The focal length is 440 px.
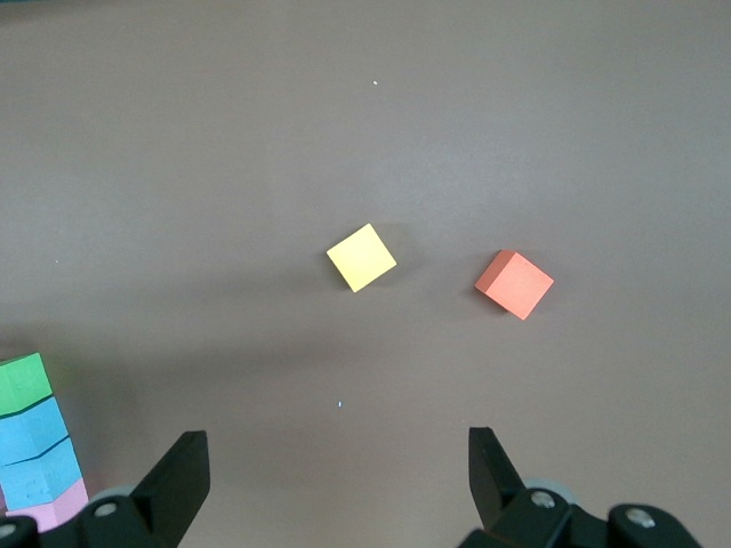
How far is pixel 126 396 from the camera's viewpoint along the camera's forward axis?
24.15 inches

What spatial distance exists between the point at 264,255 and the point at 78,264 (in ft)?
0.833

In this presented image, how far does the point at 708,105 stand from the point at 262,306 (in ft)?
2.084

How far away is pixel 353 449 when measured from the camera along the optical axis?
62.1cm

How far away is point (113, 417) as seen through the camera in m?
0.617

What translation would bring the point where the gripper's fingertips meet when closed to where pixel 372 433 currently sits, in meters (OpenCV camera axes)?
(0.017, 0.161, 0.454)

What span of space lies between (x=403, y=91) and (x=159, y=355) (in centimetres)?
48.1

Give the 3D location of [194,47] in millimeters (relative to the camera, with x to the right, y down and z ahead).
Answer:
(-221, -291, 559)

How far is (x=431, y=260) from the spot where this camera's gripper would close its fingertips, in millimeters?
442

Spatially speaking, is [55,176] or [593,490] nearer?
[55,176]

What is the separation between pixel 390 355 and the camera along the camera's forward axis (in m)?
0.604

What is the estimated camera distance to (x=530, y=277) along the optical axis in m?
0.538

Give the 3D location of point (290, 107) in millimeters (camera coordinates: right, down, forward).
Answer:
(-100, -216, 566)

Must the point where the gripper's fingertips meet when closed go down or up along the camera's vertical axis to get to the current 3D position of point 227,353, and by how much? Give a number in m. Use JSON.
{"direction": "down", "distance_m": 0.047}

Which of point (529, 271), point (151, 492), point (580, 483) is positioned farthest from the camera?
point (580, 483)

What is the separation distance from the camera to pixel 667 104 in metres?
0.561

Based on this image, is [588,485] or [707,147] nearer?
[707,147]

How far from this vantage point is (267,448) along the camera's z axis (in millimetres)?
622

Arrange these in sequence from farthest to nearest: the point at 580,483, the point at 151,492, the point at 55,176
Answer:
the point at 580,483 → the point at 55,176 → the point at 151,492

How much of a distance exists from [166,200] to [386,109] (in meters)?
0.312

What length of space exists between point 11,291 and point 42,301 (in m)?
0.044

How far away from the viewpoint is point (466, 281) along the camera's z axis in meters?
0.591

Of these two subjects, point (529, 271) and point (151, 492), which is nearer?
point (151, 492)

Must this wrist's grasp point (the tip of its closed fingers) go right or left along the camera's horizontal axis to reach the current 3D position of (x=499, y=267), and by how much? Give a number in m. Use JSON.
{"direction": "right", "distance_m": 0.174}

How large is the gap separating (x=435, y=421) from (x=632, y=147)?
1.469ft

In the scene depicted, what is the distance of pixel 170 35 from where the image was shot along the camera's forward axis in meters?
0.557

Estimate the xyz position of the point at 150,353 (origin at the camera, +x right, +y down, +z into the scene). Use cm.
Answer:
(-30.1, 10.7, 60.6)
